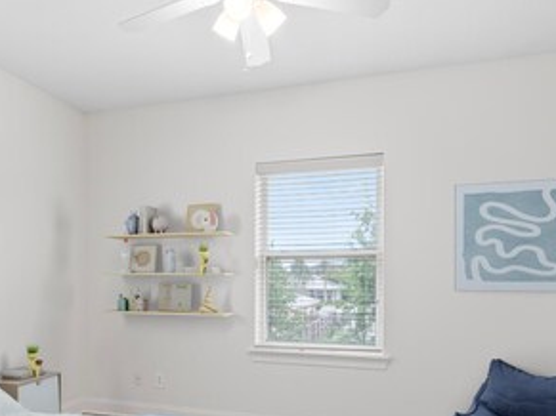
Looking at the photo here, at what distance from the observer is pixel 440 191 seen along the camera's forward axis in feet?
12.4

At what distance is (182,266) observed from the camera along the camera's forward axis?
13.6 feet

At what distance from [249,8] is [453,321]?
8.28 ft

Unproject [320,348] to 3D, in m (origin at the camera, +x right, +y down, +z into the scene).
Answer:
(0.32, 1.10, 3.86)

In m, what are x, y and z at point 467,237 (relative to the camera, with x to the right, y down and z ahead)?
(1.29, 0.23, 3.66)

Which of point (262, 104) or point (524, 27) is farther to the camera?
point (262, 104)

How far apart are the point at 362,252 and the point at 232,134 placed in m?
1.41

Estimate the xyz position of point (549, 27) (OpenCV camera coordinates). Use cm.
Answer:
(159, -103, 336)

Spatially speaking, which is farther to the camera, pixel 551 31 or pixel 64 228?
pixel 64 228

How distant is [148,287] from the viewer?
426 centimetres

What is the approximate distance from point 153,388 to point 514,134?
11.0 ft

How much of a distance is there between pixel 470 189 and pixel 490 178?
0.14 m

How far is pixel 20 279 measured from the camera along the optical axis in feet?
12.0

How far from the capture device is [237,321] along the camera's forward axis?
402 cm

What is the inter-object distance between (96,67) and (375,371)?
2.97m

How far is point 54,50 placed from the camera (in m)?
3.42

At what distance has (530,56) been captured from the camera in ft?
12.3

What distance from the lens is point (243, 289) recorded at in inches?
159

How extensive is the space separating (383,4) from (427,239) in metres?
1.89

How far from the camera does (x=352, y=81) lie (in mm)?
4039
